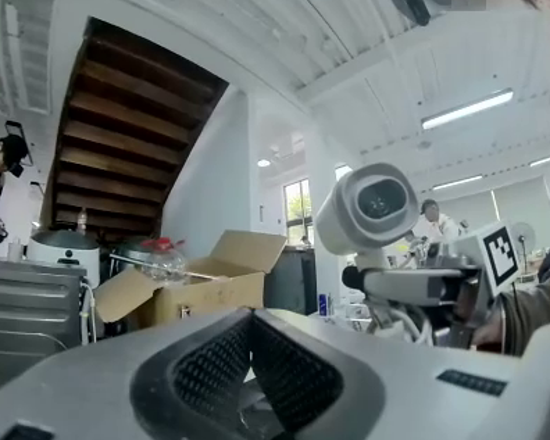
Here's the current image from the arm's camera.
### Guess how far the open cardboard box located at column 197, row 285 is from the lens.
0.84 m

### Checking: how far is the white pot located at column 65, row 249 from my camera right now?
1.00 m

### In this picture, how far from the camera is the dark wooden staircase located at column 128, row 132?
1.61 m

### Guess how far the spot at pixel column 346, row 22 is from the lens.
1.27 m

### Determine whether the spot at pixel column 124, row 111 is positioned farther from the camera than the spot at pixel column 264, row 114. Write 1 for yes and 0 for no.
0

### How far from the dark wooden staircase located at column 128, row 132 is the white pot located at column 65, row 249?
1.22 m

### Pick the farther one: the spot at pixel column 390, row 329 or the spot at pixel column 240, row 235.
the spot at pixel column 240, row 235

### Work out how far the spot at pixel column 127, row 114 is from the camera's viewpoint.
1.45 m

